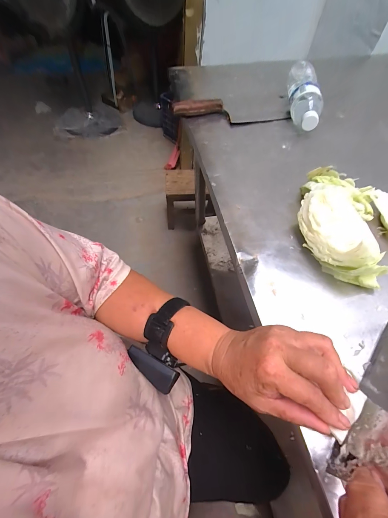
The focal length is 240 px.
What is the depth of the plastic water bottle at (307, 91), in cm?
54.6
